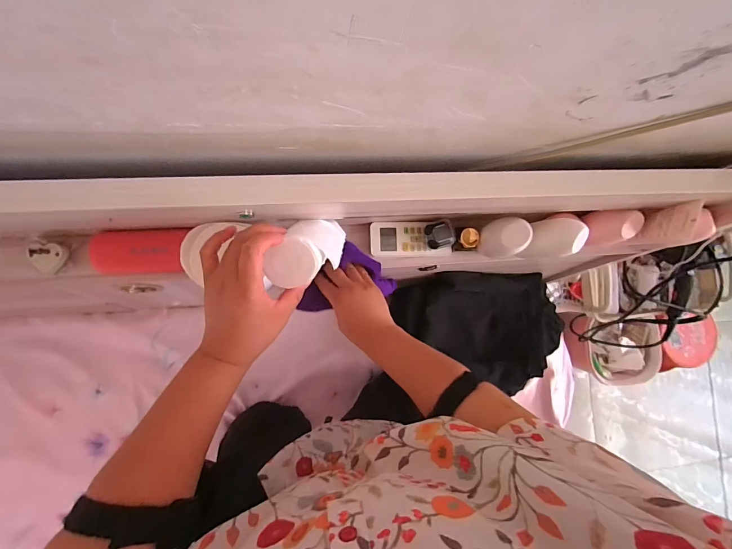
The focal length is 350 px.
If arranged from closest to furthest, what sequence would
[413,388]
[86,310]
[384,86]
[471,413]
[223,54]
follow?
[223,54], [384,86], [471,413], [413,388], [86,310]

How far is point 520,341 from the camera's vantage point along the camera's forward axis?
30.85 inches

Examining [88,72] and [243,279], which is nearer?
[88,72]

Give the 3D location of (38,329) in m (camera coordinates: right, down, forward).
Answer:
(-0.689, 0.115, 0.740)

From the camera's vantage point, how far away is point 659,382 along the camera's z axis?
1.62m

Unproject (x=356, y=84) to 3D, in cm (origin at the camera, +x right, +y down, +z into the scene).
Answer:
(-0.7, -14.2, 26.3)

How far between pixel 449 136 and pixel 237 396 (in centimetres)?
69.8

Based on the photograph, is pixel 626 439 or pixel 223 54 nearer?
pixel 223 54

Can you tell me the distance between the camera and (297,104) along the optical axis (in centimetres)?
28.4

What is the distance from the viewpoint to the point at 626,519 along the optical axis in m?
0.19

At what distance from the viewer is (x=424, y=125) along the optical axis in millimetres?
331

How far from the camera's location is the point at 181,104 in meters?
0.27

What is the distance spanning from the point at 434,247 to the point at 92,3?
0.45 metres

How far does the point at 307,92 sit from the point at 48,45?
0.15 meters

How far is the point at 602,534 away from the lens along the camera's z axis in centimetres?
18.6

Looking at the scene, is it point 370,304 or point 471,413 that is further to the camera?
point 370,304

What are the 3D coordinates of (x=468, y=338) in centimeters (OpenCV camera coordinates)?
(21.5, 13.4, 74.1)

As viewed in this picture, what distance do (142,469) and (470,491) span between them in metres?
0.26

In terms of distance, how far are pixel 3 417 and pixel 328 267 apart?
78.5cm

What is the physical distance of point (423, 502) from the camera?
23.6cm

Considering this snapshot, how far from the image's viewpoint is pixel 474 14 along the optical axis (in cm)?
19.7

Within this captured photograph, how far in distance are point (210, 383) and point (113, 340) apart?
60.3cm

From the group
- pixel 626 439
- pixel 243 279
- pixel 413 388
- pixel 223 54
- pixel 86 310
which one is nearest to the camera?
pixel 223 54
